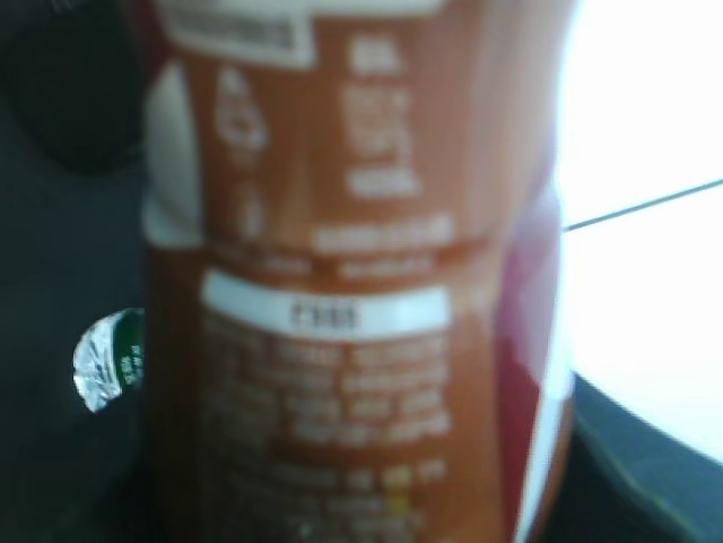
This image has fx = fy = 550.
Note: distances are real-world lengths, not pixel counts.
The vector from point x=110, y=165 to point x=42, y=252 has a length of 6.9 centimetres.
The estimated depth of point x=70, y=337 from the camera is 25.6 centimetres.
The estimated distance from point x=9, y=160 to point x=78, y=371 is 10.1 centimetres.
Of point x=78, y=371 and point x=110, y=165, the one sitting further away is point x=110, y=165.
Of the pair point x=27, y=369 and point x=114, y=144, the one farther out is point x=114, y=144.
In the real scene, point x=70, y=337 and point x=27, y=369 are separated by 2.9 centimetres, point to point.
